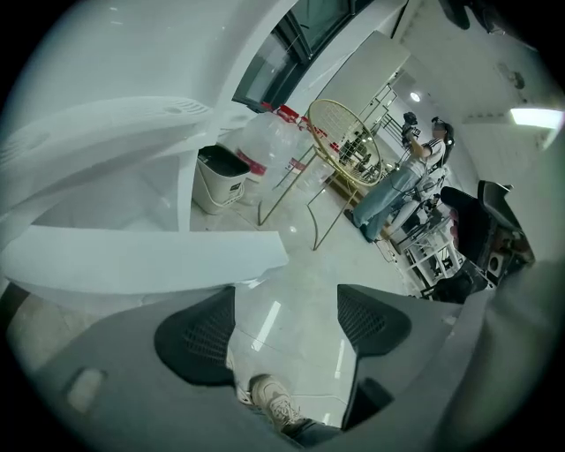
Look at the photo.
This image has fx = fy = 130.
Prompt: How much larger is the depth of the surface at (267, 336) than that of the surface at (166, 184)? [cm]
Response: 15.8 cm

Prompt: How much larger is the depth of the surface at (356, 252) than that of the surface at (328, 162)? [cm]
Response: 57.4 cm

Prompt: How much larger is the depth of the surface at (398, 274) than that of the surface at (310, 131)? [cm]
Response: 58.0 cm

